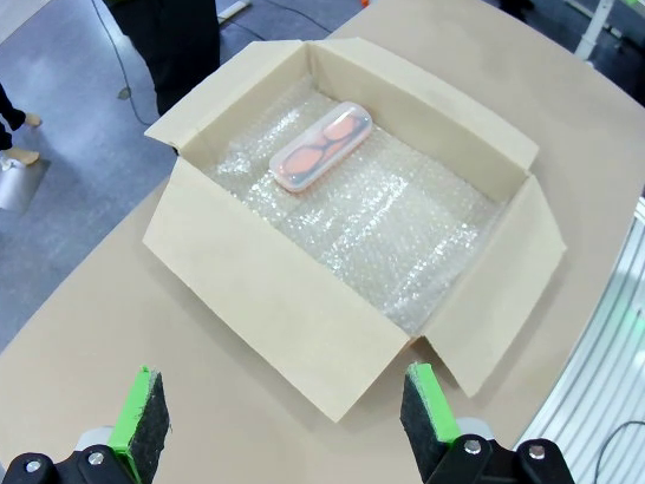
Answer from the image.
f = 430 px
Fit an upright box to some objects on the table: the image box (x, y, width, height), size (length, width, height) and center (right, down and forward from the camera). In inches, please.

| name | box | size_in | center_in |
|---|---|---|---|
| cardboard box | [144, 39, 421, 382] | [20.8, 17.6, 4.1] | [1.4, -2.7, 20.7] |

